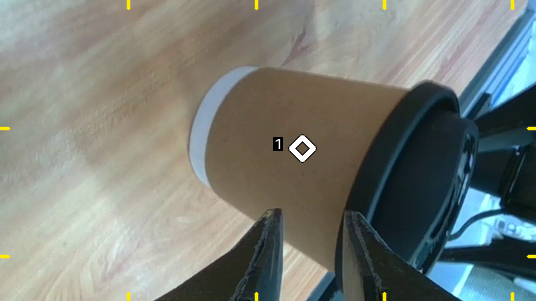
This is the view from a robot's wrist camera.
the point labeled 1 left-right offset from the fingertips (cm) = left by 0.4
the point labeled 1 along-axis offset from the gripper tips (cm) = 3.5
